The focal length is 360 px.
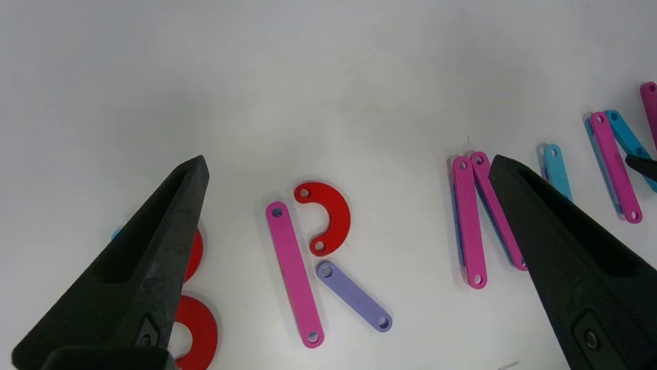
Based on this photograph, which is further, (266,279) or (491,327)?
(491,327)

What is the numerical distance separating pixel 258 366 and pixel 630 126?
1.595ft

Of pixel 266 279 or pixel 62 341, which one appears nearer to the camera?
pixel 62 341

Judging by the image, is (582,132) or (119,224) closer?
(119,224)

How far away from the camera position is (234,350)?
30.8cm

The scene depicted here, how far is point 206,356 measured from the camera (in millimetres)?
298

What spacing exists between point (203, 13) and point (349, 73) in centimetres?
15.1

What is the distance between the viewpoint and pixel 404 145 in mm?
365

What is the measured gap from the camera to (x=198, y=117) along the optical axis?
0.327 meters

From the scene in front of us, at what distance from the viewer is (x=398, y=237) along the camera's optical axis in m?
0.351

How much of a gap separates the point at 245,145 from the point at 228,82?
0.062m

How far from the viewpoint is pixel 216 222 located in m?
0.318

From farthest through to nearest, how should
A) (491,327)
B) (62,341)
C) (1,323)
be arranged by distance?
(491,327), (1,323), (62,341)

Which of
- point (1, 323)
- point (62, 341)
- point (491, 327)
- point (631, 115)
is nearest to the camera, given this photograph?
point (62, 341)

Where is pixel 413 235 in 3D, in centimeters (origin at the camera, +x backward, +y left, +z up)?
(-35.5, -8.3, -4.9)

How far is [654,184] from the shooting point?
1.361 feet

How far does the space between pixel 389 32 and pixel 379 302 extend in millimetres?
273

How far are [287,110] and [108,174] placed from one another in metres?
0.166

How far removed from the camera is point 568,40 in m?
0.425

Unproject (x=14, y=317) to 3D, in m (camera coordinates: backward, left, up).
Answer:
(-0.279, 0.247, -0.104)

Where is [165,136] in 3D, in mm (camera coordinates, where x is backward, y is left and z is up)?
(-318, 145, 43)

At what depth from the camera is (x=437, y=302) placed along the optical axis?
1.151 ft

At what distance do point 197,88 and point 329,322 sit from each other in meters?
0.245
